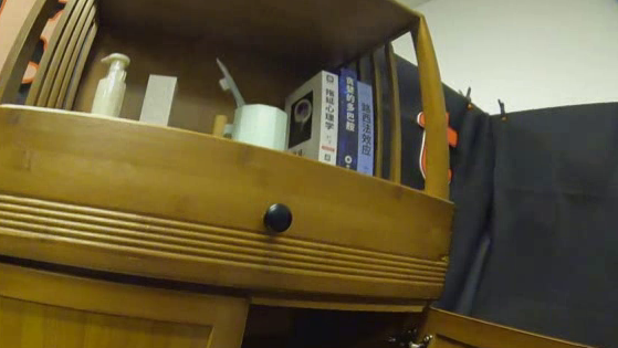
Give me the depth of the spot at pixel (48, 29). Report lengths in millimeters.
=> around 566 millimeters
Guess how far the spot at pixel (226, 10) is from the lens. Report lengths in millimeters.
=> around 612 millimeters
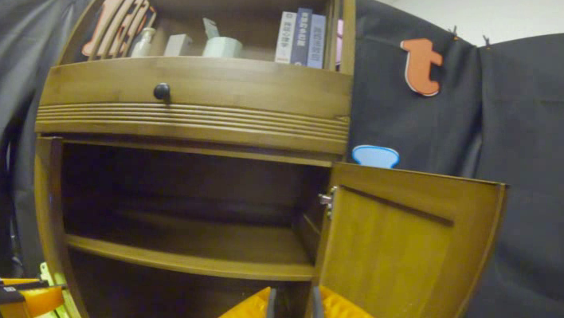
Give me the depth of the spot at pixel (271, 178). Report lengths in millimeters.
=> around 641 millimeters
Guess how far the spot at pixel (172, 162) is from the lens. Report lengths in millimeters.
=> around 625 millimeters
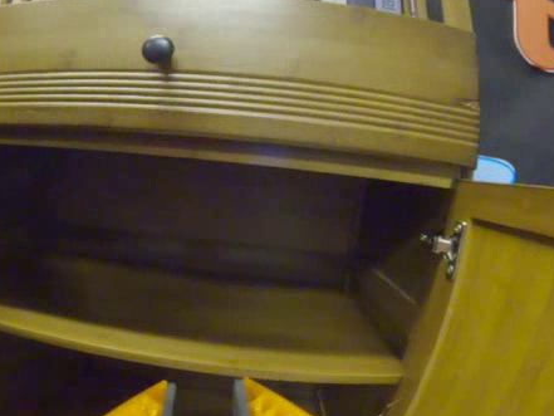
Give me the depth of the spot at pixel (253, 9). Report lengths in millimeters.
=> around 266 millimeters
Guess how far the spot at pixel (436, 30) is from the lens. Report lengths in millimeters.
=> around 278 millimeters
